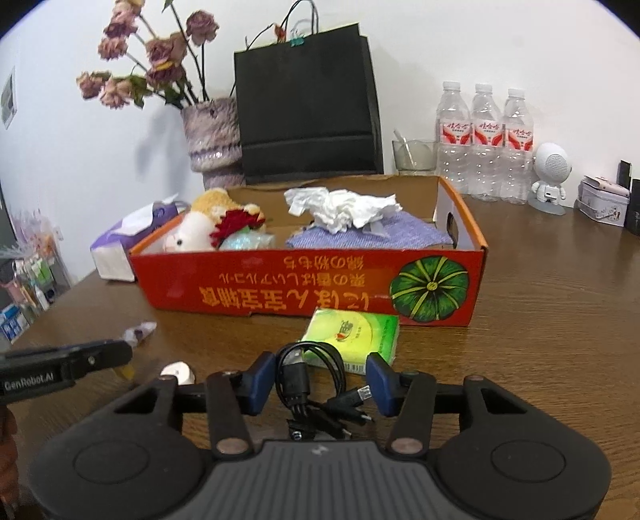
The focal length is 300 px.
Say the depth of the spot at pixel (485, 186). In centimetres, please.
Looks like 48.2 cm.
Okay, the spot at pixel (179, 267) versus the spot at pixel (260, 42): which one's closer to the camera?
That's the spot at pixel (179, 267).
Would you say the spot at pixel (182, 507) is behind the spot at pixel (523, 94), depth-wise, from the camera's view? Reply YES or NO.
NO
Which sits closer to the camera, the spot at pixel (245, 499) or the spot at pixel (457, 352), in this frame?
The spot at pixel (245, 499) is in front.
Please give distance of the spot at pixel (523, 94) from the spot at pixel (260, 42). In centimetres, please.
Approximately 53.6 cm.
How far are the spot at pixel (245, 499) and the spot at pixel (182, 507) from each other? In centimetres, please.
approx 1.1 cm
